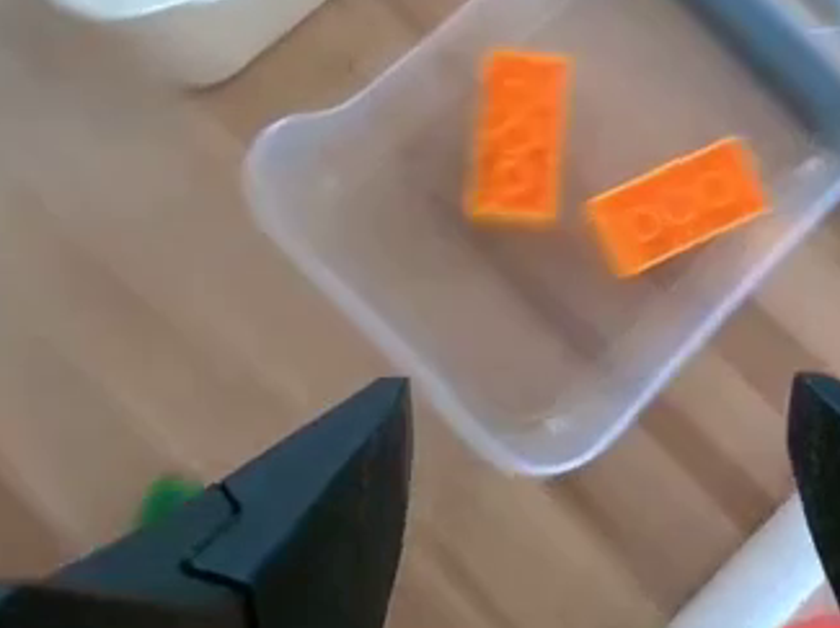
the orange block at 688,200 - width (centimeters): 3.3
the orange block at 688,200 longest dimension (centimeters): 6.5
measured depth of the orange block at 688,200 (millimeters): 323
